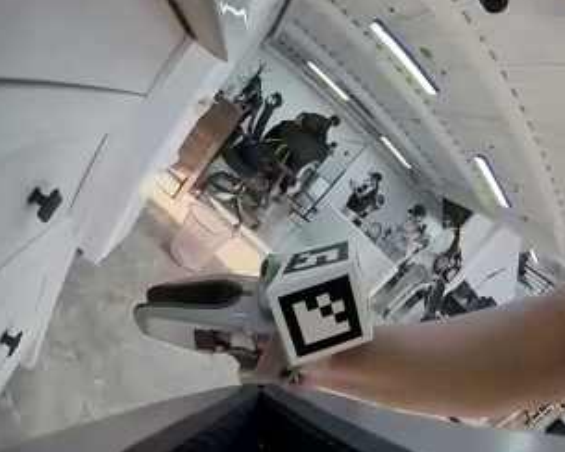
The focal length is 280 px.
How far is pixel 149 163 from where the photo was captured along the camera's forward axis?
79.6 centimetres

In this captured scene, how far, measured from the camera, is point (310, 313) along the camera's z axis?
0.182m

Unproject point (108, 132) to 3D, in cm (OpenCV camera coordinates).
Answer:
(-19.7, -11.2, 28.2)

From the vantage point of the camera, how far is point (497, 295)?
565.3cm

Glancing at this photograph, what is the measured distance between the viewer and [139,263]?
1.096 meters

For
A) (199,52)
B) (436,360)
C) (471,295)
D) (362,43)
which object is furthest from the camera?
(471,295)

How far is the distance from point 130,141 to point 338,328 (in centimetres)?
83.1

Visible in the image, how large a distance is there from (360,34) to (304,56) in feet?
7.290

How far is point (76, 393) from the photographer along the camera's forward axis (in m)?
0.514

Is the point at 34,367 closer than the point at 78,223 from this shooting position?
No

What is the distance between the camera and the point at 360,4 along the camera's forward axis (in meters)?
3.353

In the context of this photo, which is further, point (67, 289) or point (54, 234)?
point (67, 289)

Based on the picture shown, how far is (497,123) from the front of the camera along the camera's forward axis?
3360 millimetres

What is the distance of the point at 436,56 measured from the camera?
3.241 metres

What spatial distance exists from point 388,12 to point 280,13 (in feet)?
8.393

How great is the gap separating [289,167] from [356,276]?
2.342m

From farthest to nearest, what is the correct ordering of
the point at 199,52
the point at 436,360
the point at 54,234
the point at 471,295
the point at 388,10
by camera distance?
the point at 471,295 → the point at 388,10 → the point at 199,52 → the point at 54,234 → the point at 436,360

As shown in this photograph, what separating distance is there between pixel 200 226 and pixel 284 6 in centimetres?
515.2

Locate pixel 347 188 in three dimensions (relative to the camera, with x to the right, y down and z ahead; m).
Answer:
(1.342, -0.793, 5.764)

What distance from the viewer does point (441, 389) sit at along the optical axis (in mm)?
195

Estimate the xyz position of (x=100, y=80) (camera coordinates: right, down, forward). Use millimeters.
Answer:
(-142, -120, 187)

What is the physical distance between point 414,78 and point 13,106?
17.318 feet
